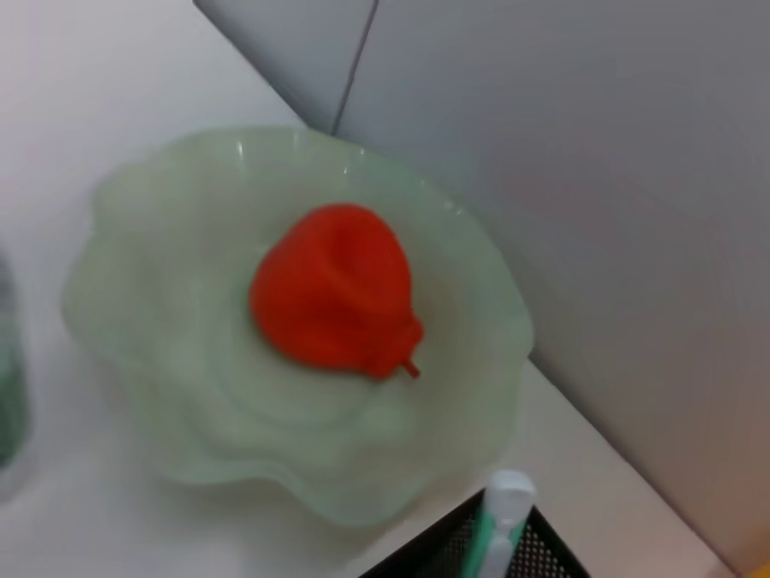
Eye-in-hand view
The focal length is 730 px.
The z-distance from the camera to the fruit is 0.342 m.
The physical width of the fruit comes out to 0.080 m.
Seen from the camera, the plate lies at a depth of 0.341 m.
